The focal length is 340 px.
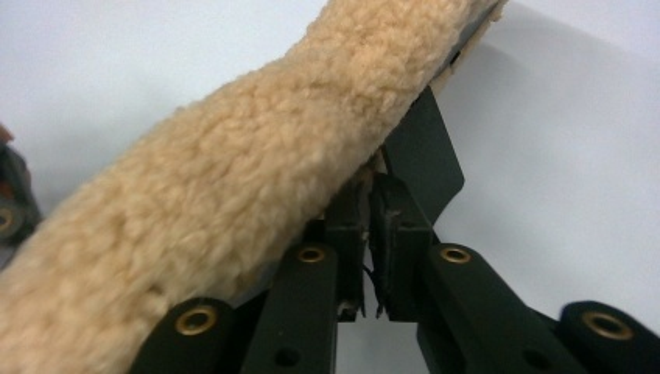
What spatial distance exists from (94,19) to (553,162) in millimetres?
372

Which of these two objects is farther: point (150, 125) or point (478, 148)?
point (150, 125)

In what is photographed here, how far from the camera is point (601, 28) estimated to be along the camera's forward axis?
0.231 m

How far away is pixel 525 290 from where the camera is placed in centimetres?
15.4

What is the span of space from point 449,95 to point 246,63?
14.5 cm

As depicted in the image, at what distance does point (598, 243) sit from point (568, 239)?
13 millimetres

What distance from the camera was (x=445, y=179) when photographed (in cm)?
16.2

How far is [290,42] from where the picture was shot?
255 mm

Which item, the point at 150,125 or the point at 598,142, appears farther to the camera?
the point at 150,125

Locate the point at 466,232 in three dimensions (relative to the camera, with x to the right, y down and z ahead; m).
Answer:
(0.069, 0.023, 0.170)

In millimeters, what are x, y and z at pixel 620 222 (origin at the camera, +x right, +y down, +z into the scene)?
(143, 17, 165)

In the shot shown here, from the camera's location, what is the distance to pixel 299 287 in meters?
0.061

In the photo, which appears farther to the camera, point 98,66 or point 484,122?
point 98,66

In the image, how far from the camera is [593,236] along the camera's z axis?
0.533ft

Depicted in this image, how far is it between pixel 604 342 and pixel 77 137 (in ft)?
0.926

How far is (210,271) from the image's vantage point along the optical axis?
0.225 ft

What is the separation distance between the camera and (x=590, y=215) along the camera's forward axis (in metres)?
0.168

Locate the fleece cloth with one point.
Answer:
(235, 173)
